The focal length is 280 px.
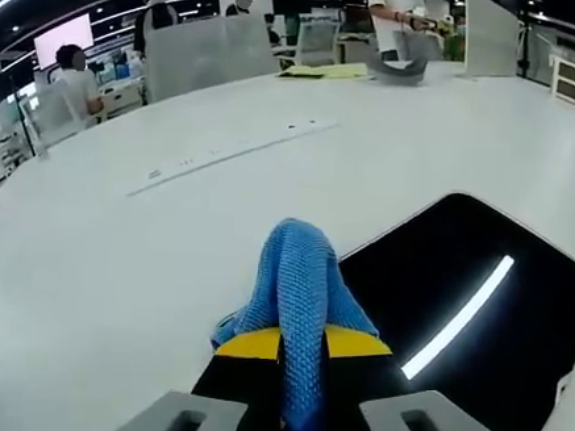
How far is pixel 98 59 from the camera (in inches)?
168.69

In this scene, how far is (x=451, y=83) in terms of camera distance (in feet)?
2.137

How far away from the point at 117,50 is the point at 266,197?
671.7 cm

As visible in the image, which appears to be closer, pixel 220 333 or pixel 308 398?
pixel 308 398

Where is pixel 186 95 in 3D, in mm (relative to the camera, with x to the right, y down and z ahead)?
(-319, -372, 766)

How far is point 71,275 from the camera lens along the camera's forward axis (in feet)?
0.601

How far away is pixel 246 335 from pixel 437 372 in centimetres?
9.1

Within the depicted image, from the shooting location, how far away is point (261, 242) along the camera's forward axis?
0.198 metres

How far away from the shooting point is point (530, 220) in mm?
175

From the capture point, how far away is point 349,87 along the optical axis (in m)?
0.593

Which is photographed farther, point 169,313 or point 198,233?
point 198,233

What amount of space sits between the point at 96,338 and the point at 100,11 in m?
6.986

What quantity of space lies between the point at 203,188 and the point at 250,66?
32.37 inches

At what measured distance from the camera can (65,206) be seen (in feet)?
0.927

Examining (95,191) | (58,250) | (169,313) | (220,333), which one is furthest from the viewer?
(95,191)

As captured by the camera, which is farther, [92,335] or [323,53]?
[323,53]

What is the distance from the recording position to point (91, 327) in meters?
0.142

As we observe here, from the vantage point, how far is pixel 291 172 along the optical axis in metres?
0.275

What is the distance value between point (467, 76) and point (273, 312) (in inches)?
43.86

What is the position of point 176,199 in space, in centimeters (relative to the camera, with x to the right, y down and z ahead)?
(-11.0, -1.6, 26.1)

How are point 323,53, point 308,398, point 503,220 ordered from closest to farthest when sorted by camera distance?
point 308,398
point 503,220
point 323,53

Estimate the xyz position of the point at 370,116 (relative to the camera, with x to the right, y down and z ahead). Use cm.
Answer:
(13.0, -15.6, 40.3)

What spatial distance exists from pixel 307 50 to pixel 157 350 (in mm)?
2614
